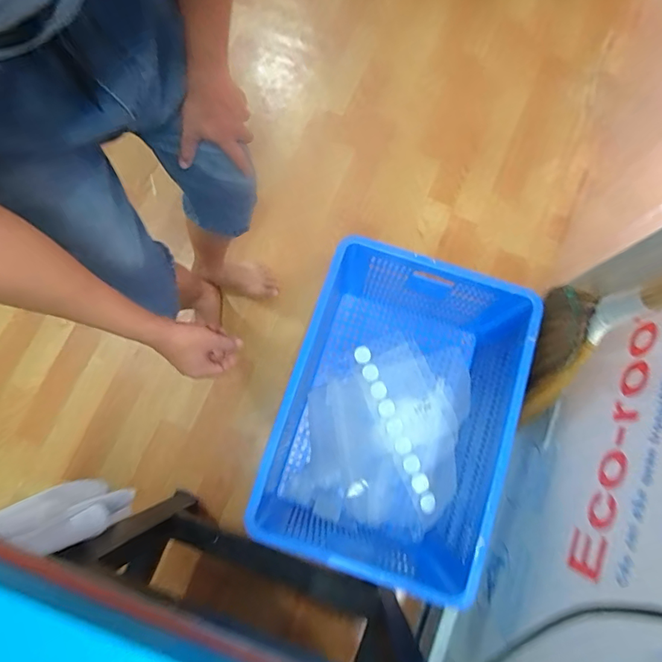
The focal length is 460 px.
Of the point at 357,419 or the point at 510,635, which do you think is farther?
the point at 357,419

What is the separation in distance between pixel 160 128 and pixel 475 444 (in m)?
0.859

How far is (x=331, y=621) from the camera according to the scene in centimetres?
112.5

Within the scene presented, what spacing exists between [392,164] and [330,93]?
0.938 ft

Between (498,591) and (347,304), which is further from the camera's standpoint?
(347,304)

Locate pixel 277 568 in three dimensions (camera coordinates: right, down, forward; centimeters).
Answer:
(-11.3, 49.8, 97.3)

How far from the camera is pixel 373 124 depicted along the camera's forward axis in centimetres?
136.6

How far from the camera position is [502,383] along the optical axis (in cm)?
96.3

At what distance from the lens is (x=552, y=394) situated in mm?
837

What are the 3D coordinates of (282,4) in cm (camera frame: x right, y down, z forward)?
(-15.5, -104.4, 148.6)

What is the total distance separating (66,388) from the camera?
122.4cm

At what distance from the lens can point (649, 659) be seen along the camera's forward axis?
512 mm

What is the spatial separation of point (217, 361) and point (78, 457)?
702 mm

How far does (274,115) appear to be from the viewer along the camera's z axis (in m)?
1.367

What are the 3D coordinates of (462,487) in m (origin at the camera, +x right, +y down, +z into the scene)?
(0.287, 0.341, 1.012)

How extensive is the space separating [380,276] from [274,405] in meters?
0.451

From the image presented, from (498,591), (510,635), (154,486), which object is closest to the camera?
(510,635)

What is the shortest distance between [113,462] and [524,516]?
957 mm

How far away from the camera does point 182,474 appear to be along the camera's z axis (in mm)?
1183

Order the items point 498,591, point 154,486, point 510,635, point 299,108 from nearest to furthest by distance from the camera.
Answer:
point 510,635, point 498,591, point 154,486, point 299,108

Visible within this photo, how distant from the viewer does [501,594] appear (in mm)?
839

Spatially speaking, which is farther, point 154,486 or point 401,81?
point 401,81

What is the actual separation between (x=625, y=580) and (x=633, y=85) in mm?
1459
